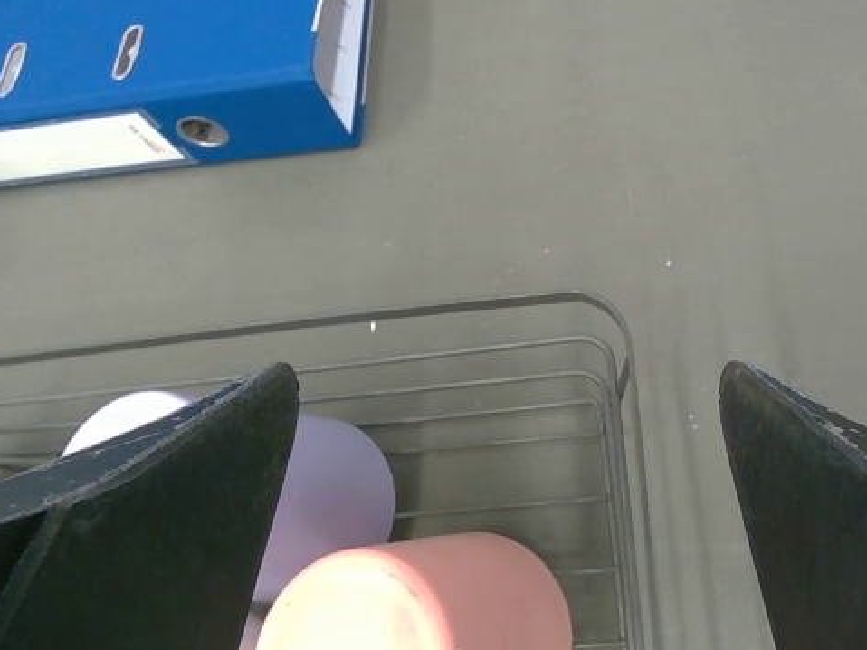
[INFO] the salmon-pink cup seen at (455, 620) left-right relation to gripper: left
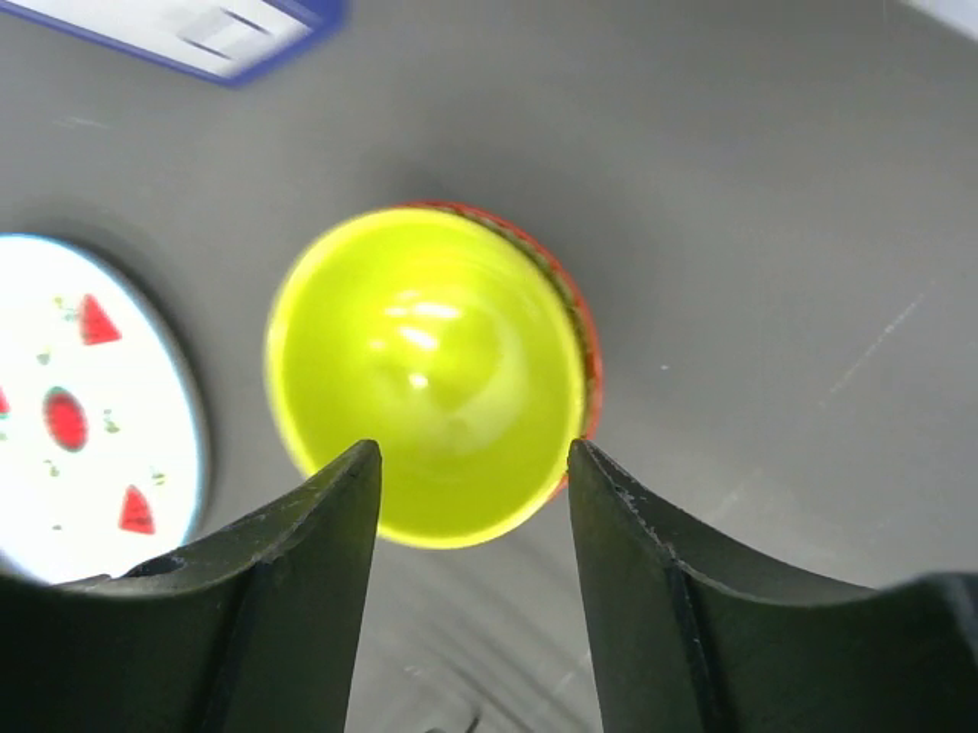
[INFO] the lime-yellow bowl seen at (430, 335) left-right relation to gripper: left
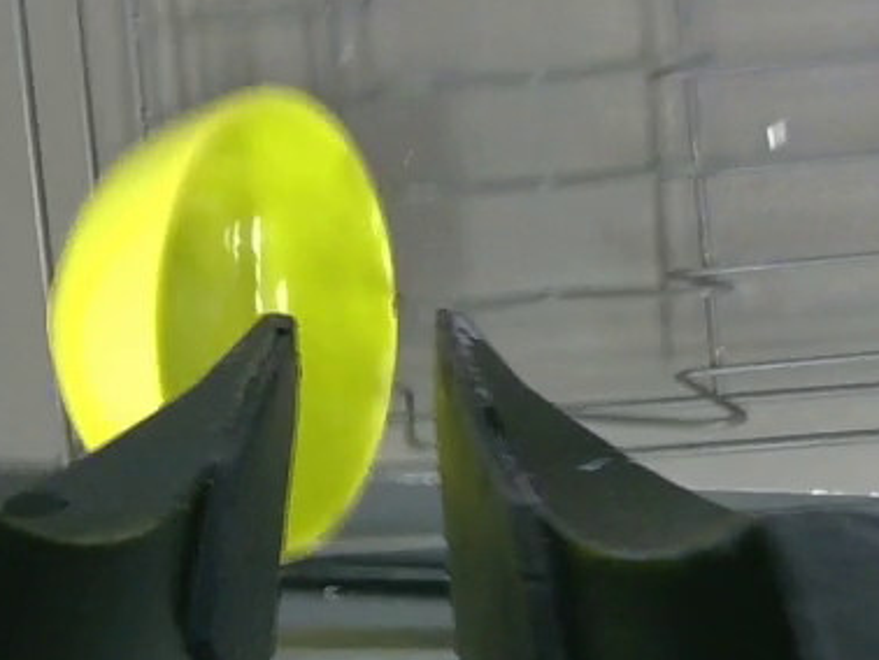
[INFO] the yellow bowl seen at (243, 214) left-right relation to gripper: left
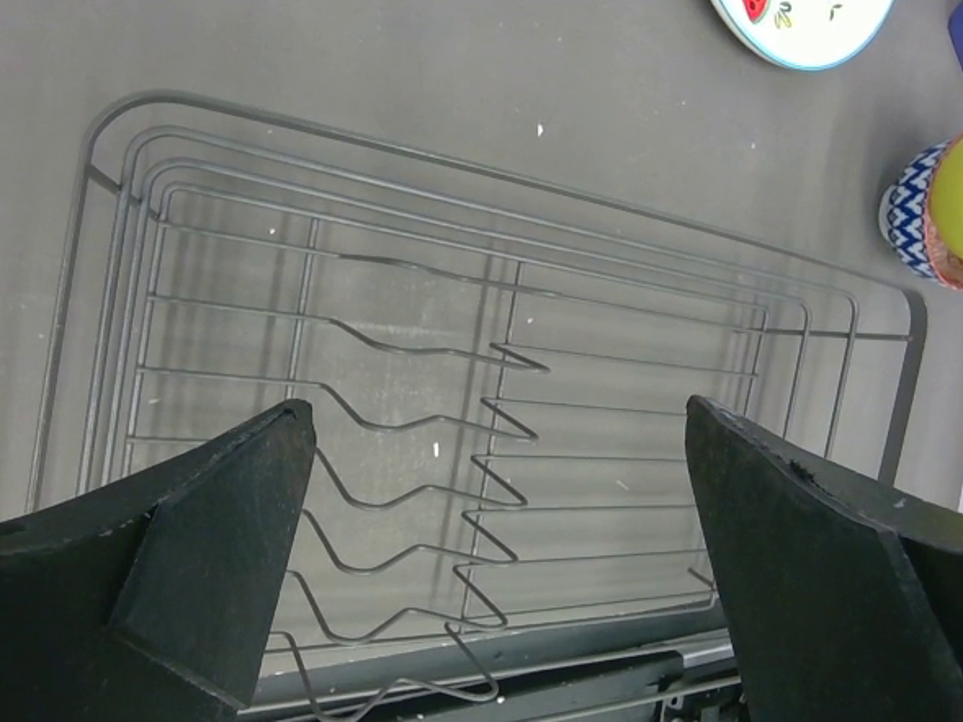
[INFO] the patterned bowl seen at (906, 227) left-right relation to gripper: right
